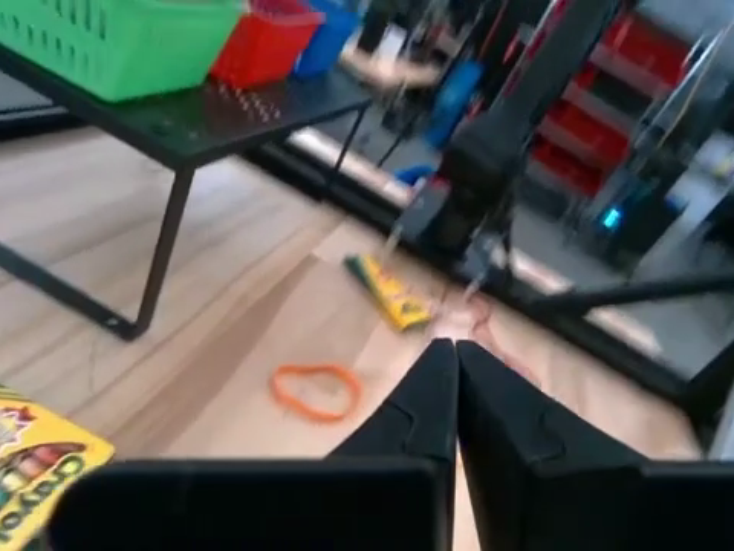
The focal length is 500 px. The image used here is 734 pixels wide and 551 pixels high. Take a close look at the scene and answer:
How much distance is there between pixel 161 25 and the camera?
25.2cm

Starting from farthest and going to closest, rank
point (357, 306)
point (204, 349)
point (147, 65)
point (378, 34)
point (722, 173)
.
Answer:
1. point (722, 173)
2. point (378, 34)
3. point (357, 306)
4. point (204, 349)
5. point (147, 65)

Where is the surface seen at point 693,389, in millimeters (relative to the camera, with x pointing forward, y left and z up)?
(558, -393, -137)

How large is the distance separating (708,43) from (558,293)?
12.882ft

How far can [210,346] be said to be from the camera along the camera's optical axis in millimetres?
349

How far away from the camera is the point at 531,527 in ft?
0.180

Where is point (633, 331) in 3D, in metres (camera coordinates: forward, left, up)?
(0.682, -0.387, -0.081)

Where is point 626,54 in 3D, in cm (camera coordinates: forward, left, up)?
(344.4, -189.2, 161.3)

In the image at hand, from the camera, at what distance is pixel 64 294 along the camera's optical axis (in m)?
0.332

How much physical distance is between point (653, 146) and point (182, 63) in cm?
406.2

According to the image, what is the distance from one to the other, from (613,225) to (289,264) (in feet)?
12.528

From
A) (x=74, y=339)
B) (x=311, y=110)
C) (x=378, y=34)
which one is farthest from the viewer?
(x=378, y=34)

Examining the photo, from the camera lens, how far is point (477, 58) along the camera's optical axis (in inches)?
134.29

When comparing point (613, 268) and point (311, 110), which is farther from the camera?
point (613, 268)

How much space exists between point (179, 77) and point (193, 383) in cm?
18.5

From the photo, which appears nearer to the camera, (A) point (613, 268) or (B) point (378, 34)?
(B) point (378, 34)

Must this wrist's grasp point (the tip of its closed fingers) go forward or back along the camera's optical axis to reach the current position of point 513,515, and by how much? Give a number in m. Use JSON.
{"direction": "back", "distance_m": 0.046}

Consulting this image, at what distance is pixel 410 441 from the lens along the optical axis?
2.47 inches

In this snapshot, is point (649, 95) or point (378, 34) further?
point (649, 95)

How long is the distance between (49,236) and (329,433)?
242 mm

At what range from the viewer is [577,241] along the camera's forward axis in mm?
3759

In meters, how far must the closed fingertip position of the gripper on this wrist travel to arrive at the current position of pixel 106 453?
0.200

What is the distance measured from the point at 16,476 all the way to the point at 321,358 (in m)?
0.203

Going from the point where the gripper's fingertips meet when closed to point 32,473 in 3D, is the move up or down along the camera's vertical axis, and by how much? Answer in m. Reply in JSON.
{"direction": "down", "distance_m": 0.063}

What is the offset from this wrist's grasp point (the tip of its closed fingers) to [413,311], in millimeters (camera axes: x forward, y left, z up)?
(361, -25, -14)

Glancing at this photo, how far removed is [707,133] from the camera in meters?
3.437

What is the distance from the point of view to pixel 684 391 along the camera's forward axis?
57.0 centimetres
